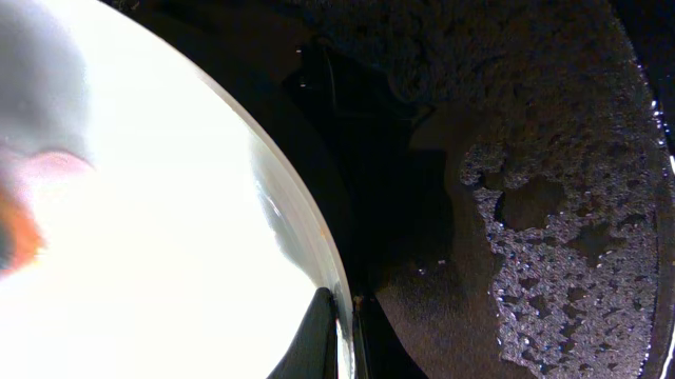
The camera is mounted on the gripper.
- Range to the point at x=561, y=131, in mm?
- 80 millimetres
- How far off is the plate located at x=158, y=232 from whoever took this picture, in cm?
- 10 centimetres
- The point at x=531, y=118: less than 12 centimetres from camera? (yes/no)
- yes
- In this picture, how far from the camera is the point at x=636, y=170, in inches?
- 3 inches
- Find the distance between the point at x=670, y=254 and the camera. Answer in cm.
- 9 centimetres
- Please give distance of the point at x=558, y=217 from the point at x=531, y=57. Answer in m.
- 0.04 metres
